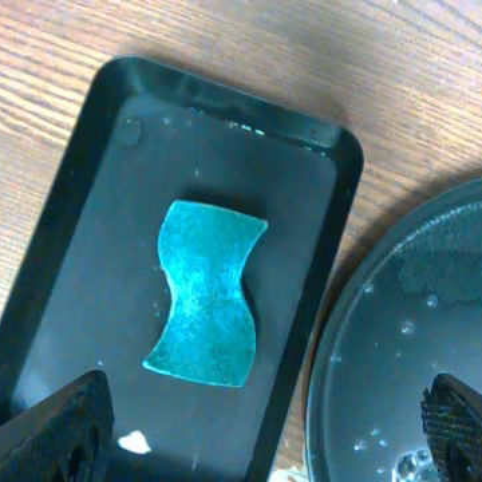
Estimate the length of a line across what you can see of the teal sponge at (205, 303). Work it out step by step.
Actual size ≈ 11.4 cm
Opposite edges: (196, 382), (218, 206)
Size in pixels = √((218 - 196)² + (382 - 206)²) = 177 px
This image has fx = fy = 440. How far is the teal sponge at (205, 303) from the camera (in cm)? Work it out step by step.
Depth = focal length × actual size / size in pixels = 440 × 11.4 / 177 = 28.3 cm
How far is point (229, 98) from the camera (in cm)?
30.6
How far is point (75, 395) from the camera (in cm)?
8.4
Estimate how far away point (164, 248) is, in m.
0.286
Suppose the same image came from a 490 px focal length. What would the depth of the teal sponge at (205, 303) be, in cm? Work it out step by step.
Depth = focal length × actual size / size in pixels = 490 × 11.4 / 177 = 31.6 cm
